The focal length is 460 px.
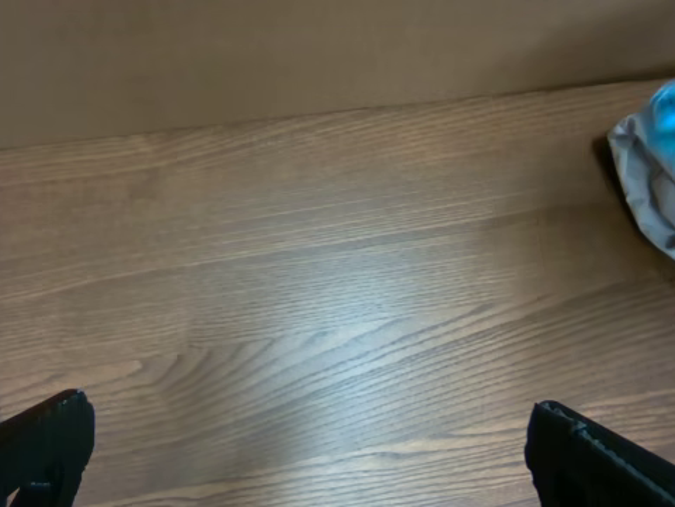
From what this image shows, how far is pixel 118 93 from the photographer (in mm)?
430

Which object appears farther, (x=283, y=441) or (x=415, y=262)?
(x=415, y=262)

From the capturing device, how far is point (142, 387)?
0.436 m

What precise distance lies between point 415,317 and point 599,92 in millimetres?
398

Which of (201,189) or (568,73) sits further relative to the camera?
(568,73)

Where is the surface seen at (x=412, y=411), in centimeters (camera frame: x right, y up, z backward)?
(7.5, -15.9, -46.3)

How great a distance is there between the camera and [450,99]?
0.575 metres

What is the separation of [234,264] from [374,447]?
0.233m

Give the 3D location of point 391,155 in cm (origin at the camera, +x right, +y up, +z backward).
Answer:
(6.3, 11.5, -54.5)

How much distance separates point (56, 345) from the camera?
1.433 ft

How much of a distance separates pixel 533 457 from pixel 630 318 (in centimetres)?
51.4

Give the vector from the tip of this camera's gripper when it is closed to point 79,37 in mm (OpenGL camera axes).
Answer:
(-198, 205, -254)

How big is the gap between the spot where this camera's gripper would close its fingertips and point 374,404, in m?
0.386

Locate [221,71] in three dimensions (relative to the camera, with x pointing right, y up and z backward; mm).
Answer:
(-111, 173, -429)

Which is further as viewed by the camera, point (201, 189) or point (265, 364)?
point (201, 189)

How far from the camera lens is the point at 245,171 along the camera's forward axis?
51.6 centimetres

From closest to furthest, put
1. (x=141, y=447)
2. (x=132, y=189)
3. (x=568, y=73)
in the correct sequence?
(x=141, y=447)
(x=132, y=189)
(x=568, y=73)

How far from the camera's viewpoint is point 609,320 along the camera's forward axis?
0.518 metres

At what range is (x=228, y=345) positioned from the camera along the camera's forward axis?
0.458m

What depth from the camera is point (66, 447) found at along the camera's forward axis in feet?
0.272

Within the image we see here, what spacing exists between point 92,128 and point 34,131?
58 mm

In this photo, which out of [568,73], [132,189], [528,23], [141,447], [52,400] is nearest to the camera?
[52,400]

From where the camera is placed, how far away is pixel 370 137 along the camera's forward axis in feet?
1.798

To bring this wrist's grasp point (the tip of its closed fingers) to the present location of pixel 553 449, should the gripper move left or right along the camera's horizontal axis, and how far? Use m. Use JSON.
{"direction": "right", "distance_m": 0.047}

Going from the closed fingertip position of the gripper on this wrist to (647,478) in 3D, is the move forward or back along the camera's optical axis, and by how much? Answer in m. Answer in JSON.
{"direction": "back", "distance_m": 0.030}

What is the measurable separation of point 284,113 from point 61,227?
276mm

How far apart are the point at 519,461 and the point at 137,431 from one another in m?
0.377
